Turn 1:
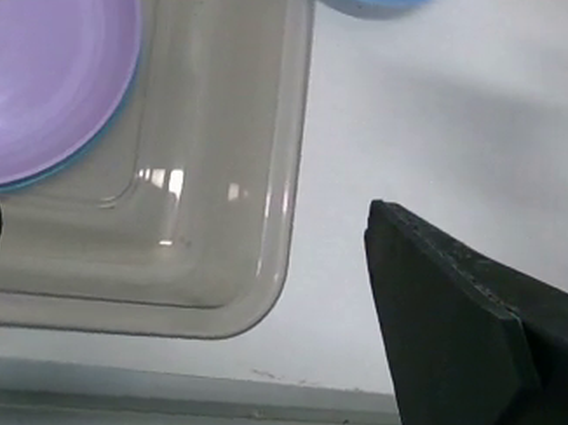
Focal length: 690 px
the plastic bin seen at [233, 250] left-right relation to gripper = right
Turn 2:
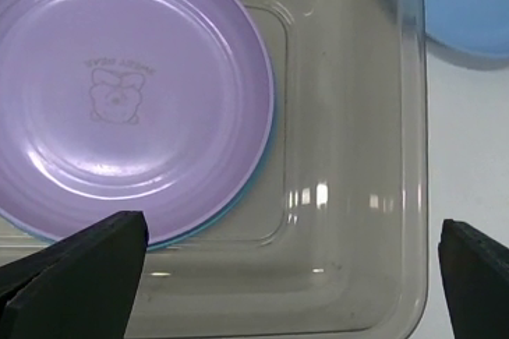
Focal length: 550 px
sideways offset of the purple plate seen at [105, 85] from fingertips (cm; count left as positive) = 12.5
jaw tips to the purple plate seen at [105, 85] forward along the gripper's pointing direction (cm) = 17.4
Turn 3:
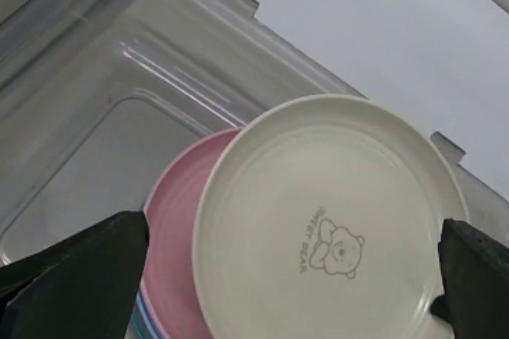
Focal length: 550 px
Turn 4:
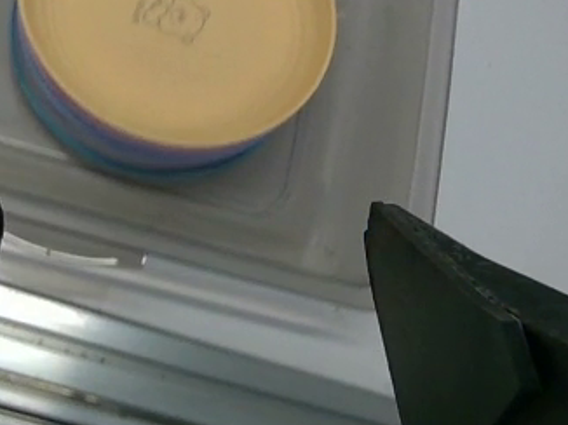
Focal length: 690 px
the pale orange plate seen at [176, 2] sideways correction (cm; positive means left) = 1.4
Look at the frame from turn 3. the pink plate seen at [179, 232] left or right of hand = left
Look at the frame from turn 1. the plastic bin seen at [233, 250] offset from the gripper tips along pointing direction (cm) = 12.1
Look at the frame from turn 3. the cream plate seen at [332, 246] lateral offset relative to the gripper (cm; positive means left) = -2.0
